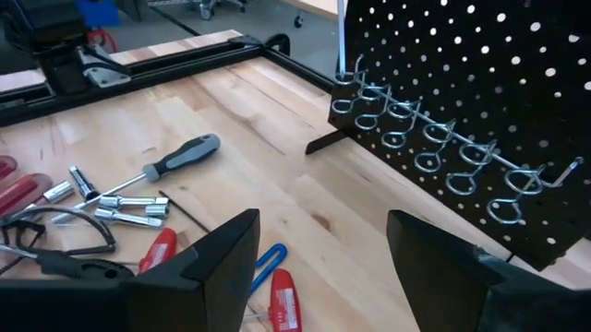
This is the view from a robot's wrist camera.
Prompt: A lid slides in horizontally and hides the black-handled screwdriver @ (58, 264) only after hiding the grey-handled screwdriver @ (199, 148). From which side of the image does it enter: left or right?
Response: right

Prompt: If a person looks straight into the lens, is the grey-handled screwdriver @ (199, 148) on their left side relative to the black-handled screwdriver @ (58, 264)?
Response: yes

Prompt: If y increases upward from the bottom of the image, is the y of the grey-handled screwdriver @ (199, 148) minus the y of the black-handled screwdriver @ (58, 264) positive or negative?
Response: positive

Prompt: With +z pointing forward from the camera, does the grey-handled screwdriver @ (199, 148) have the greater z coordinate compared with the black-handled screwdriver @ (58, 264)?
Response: yes

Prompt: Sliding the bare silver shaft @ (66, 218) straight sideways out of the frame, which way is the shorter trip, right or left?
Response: left

